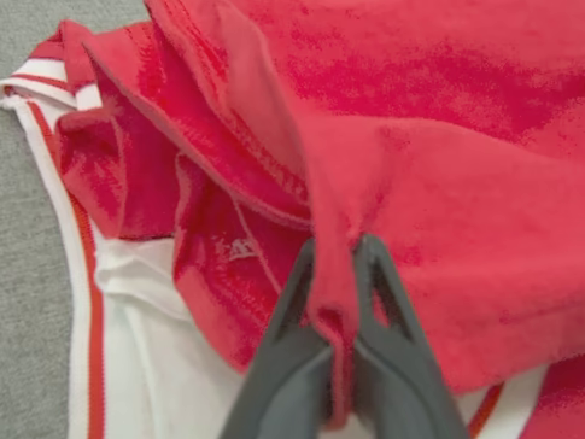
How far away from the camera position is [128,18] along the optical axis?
0.253 meters

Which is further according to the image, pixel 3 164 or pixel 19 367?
pixel 3 164

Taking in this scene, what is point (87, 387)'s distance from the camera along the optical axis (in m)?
0.139

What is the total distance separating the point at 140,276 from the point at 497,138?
110mm

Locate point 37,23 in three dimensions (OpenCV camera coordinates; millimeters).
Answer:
(-102, -79, 241)

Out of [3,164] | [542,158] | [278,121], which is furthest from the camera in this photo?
[3,164]

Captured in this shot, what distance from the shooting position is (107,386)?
13.9 cm

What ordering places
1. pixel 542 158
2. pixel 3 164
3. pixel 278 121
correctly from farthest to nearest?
1. pixel 3 164
2. pixel 542 158
3. pixel 278 121

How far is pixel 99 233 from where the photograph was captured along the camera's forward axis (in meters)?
0.167

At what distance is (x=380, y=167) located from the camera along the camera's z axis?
0.441 feet

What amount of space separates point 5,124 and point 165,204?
74 mm

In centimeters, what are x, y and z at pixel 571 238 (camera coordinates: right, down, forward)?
(7.0, 0.5, 14.4)

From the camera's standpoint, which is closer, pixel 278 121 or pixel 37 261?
pixel 278 121

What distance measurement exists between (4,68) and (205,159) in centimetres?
12.8

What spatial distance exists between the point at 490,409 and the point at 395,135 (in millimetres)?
73

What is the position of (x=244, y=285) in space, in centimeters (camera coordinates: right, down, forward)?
(-1.1, 1.6, 14.4)

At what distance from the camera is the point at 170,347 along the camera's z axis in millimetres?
145

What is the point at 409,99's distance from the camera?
166mm

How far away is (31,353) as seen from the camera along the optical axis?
0.477ft

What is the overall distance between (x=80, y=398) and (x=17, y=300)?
34 millimetres

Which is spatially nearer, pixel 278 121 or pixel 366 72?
pixel 278 121

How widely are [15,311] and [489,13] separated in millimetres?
160

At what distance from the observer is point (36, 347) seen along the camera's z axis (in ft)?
0.482
